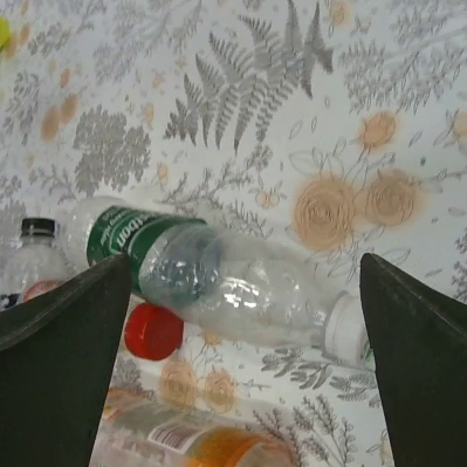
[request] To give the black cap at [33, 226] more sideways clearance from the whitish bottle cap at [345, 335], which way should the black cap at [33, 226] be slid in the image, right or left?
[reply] Left.
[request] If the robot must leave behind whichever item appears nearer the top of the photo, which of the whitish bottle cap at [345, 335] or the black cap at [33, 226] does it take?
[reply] The whitish bottle cap.
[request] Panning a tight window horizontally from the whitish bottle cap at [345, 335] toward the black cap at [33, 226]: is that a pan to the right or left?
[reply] Left.
